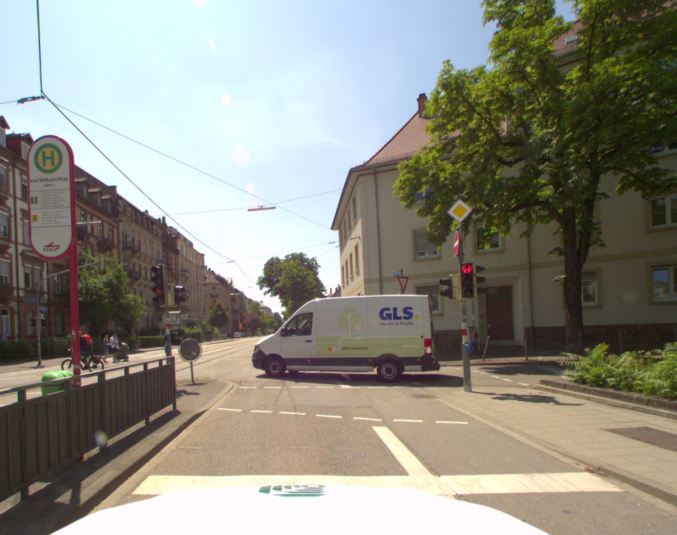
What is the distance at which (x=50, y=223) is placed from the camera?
171 inches

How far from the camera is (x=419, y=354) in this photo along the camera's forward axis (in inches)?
463

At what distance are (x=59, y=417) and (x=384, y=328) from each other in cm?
950

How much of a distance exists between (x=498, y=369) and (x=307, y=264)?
172 ft

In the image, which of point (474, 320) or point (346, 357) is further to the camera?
point (474, 320)

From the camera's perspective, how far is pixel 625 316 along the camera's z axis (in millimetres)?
19439

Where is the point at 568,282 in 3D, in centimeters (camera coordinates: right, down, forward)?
(883, 70, 1733)

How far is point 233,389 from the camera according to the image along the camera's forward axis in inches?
399

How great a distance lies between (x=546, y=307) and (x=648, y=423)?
15503mm

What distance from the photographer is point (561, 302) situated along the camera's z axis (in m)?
20.6

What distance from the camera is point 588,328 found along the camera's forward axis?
65.4 ft

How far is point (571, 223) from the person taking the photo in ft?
56.9

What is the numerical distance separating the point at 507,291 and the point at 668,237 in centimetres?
633

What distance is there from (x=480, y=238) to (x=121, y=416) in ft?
53.3

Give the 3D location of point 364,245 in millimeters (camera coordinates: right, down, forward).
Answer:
(1330, -1158, 24086)

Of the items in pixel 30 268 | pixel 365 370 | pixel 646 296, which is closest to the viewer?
pixel 365 370

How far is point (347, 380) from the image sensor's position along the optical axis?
40.3 feet

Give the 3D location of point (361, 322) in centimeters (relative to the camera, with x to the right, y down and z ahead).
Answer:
(63, 167, 1234)

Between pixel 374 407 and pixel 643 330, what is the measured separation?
53.6ft

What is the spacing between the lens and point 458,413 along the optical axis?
7441 millimetres

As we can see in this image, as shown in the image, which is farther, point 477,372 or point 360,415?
point 477,372

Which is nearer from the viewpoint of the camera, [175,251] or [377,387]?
[377,387]

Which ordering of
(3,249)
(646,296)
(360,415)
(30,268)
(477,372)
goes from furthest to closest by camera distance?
(30,268) → (3,249) → (646,296) → (477,372) → (360,415)
